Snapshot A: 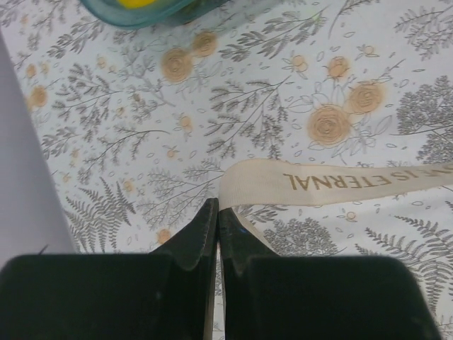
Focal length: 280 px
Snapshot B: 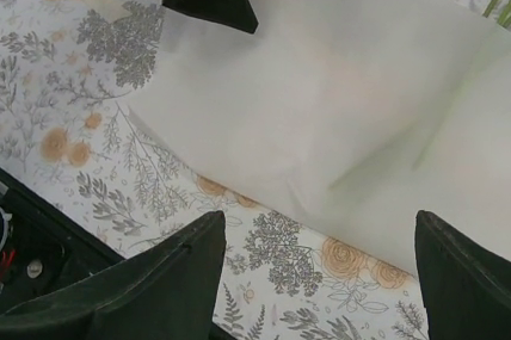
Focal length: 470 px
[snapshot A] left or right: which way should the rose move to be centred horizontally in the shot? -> left
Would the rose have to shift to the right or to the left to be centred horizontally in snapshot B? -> left
